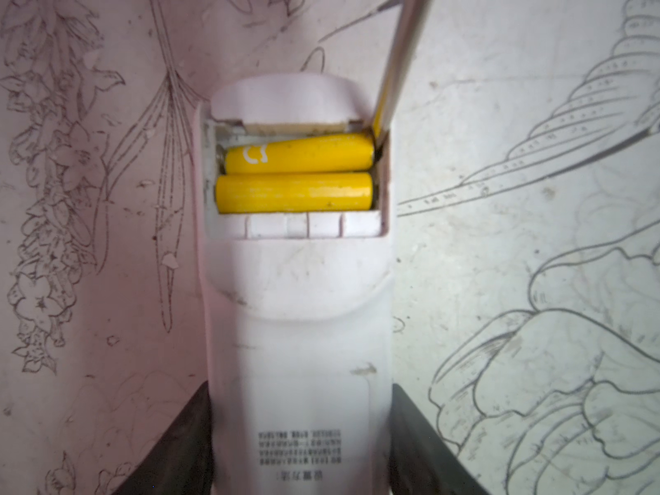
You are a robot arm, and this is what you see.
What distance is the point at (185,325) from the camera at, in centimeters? Approximately 9.6 centimeters.
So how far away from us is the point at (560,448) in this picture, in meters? The point at (560,448) sits about 0.104 meters away.
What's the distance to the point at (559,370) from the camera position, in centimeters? Close to 10.1 centimeters.
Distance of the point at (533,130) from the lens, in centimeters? I'd say 9.2 centimeters.
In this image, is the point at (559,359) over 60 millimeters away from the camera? Yes
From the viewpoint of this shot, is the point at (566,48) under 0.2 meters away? Yes
